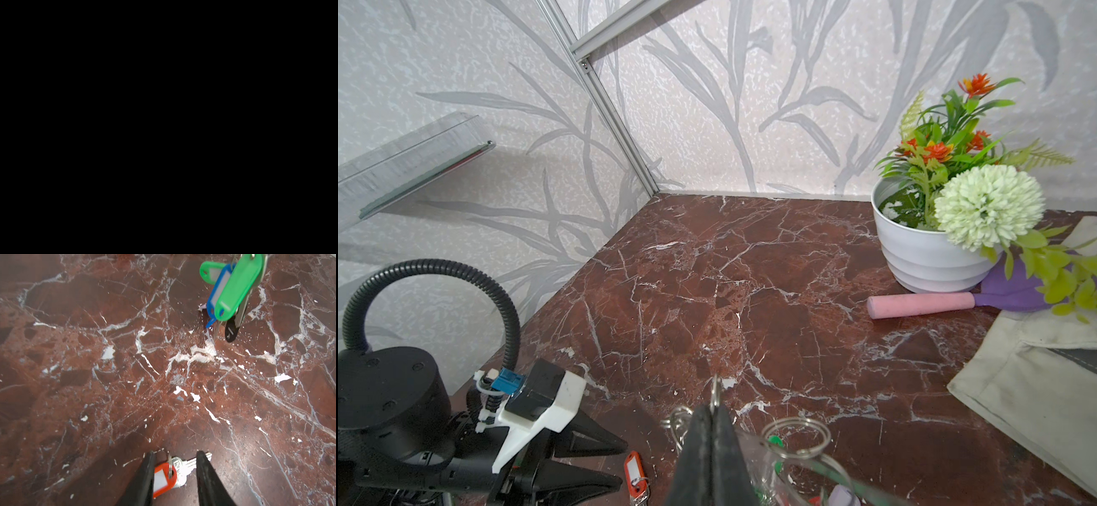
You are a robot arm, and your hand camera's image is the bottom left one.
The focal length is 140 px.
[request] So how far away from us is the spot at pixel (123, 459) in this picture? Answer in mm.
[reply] 147 mm.
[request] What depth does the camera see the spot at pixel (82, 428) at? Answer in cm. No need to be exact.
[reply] 15 cm.
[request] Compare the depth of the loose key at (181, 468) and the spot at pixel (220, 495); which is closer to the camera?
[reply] The spot at pixel (220, 495).
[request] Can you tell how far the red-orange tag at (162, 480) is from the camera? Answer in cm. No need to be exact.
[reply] 14 cm.
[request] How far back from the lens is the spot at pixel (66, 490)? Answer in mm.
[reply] 136 mm.
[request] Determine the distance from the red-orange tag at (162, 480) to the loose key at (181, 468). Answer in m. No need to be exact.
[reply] 0.02 m.
